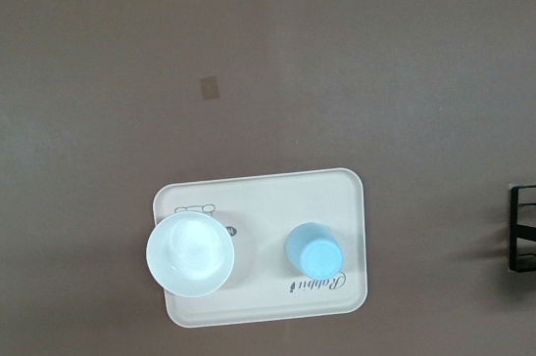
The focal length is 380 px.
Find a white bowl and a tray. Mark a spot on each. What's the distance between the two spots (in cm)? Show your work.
White bowl: pixel (189, 244), depth: about 55.2 cm
Tray: pixel (259, 208), depth: about 56.1 cm
Offset across the image: about 11.4 cm
Depth offset = 56.1 - 55.2 = 0.9 cm
Total distance = sqrt(offset across the image^2 + depth offset^2) = sqrt(11.4^2 + 0.9^2) = 11.4 cm
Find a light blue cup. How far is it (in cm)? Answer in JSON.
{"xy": [313, 251], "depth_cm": 46.4}
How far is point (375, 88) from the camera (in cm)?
53.5
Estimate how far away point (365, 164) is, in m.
0.553
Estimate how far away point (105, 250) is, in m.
0.572
